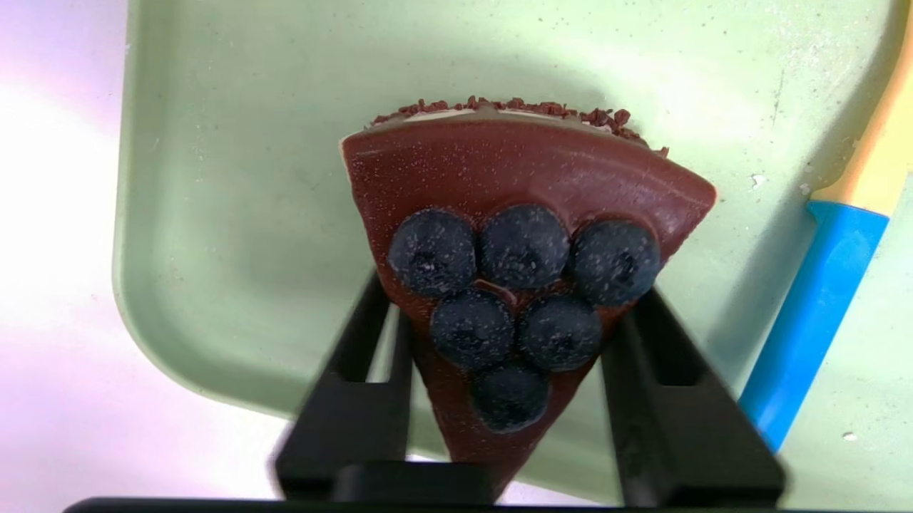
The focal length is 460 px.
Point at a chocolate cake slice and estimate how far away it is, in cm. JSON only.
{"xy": [521, 235], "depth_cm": 8.8}
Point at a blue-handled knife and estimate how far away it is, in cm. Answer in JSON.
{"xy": [820, 299], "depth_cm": 11.7}
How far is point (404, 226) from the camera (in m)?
0.092
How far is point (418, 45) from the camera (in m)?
0.119
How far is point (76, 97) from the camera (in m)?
0.128
